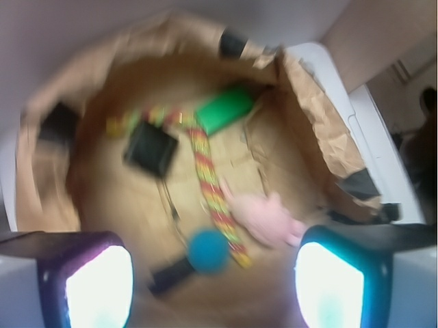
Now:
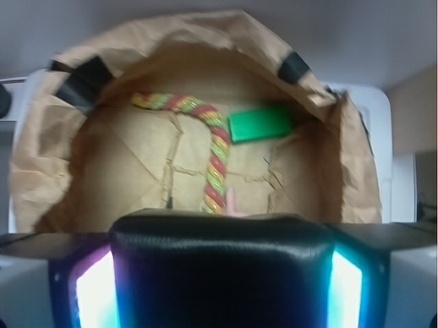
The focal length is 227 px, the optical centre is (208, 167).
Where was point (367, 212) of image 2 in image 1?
[339, 139]
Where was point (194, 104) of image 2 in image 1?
[163, 115]
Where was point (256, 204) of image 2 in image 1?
[251, 182]
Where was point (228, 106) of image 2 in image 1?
[191, 104]
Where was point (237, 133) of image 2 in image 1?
[208, 126]
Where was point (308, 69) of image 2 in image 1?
[243, 44]
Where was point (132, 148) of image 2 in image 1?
[121, 179]
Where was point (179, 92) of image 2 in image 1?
[144, 109]
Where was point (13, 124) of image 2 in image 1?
[1, 201]
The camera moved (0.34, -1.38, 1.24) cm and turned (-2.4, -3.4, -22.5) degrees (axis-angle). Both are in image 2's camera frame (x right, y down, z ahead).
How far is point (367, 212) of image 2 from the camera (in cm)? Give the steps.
Same point in image 1: (339, 139)
Lens distortion: too large to triangulate
Estimated depth ≈ 13.1 cm
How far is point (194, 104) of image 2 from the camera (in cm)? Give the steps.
Same point in image 1: (163, 115)
Lens distortion: small
Without the rotation = (163, 115) rotated by (2.4, 3.4, 22.5) degrees = (201, 95)
Disparity in y = 95 - 104 = -9 px, too small to triangulate
Estimated depth ≈ 22.9 cm
